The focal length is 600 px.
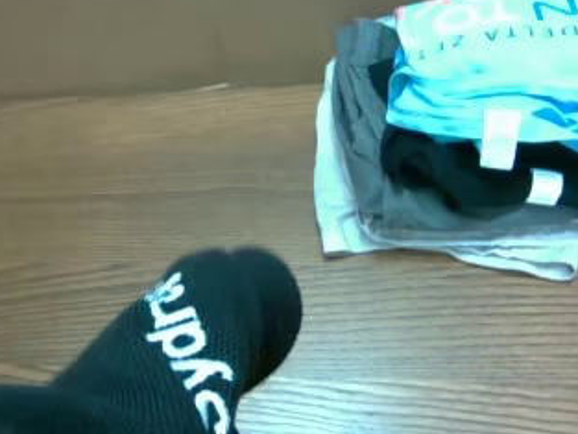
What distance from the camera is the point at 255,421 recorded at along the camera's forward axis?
0.558 m

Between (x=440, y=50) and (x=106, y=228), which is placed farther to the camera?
(x=106, y=228)

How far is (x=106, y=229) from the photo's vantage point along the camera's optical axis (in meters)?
0.672

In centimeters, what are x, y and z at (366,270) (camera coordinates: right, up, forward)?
(7.6, -5.5, 63.6)

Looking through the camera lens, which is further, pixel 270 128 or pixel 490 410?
pixel 270 128

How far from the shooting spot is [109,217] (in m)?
0.681

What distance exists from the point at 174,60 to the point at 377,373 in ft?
1.479

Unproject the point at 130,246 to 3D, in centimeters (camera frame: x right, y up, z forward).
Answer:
(-18.0, -3.3, 66.0)

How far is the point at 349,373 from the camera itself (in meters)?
0.581

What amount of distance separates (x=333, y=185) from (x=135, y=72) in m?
0.306

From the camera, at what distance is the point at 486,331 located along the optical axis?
1.971 feet

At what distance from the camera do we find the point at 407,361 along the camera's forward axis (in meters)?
0.586

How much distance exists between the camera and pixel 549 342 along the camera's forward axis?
593 millimetres

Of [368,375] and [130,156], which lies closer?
[368,375]

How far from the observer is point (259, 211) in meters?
0.678

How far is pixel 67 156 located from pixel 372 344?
43.4 cm

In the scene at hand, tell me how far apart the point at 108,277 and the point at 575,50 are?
0.489m

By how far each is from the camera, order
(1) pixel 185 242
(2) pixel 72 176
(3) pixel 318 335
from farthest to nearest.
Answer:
1. (2) pixel 72 176
2. (1) pixel 185 242
3. (3) pixel 318 335

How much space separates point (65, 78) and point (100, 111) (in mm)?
67

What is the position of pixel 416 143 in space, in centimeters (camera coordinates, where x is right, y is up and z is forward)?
(11.2, 6.6, 56.8)

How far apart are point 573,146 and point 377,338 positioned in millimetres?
238

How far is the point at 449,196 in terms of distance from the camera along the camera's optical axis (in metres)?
0.577

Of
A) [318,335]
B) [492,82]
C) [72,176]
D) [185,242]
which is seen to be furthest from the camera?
[72,176]
